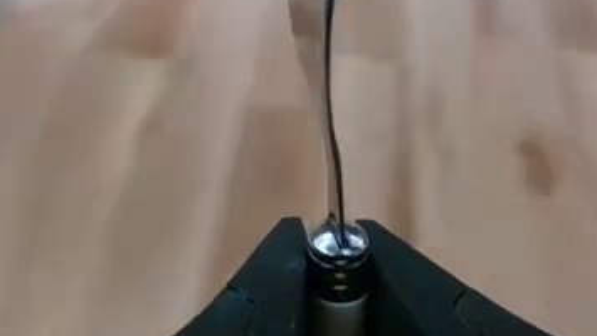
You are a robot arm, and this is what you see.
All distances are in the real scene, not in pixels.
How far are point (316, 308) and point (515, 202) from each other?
Roughly 20.6 centimetres

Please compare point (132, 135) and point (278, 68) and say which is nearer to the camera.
Point (132, 135)

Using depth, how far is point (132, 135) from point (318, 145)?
Roughly 8.8 centimetres

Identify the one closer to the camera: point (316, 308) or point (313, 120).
Point (316, 308)

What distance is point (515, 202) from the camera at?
Roughly 26.3 centimetres

